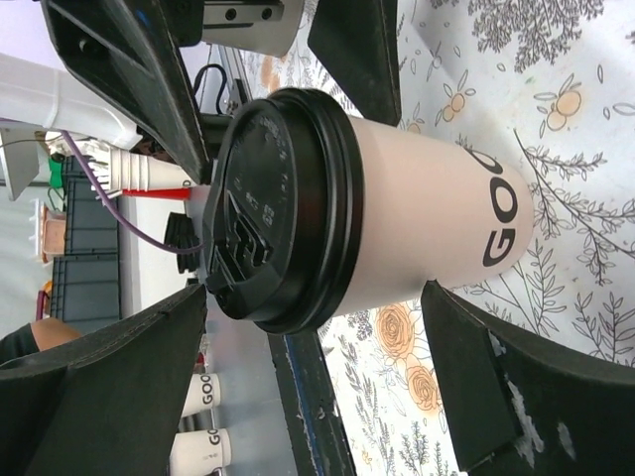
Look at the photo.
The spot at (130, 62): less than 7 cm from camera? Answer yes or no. No.
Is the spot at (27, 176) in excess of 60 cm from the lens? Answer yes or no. Yes.
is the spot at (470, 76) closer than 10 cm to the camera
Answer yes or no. No.
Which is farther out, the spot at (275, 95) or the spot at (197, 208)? spot at (197, 208)
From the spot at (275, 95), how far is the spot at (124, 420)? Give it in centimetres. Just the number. 10.4
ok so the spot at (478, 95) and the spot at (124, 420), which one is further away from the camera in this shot spot at (478, 95)
